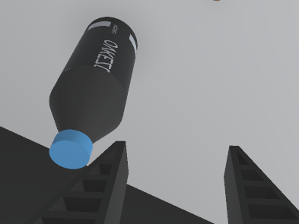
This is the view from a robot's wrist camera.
pixel (176, 137) / the bottle at (92, 90) distance: 25 cm
camera range to pixel (66, 30): 41 cm
sensor-to-bottle at (92, 90) distance: 28 cm
pixel (75, 117) or pixel (176, 137) farther away: pixel (176, 137)
Euclidean pixel (66, 30)–pixel (126, 117): 15 cm
pixel (293, 83) camera range: 43 cm
